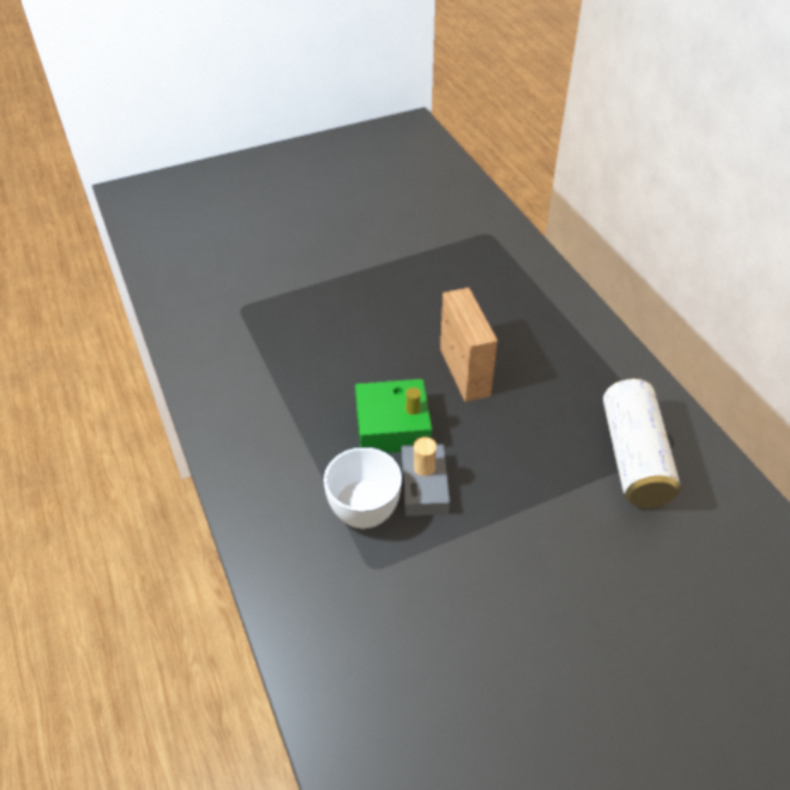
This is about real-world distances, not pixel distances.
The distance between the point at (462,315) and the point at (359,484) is 0.214 meters.
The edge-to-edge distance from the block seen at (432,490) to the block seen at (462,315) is 0.083 meters.
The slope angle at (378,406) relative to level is 0°.
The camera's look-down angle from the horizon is 48°.
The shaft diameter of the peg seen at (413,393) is 0.015 meters.
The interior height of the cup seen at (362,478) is 0.042 meters.
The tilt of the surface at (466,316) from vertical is 89°.
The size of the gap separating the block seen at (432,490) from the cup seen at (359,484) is 0.008 meters.
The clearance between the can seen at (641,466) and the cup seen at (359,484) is 0.220 meters.
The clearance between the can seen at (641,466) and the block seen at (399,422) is 0.188 meters.
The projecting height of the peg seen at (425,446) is 0.035 meters.
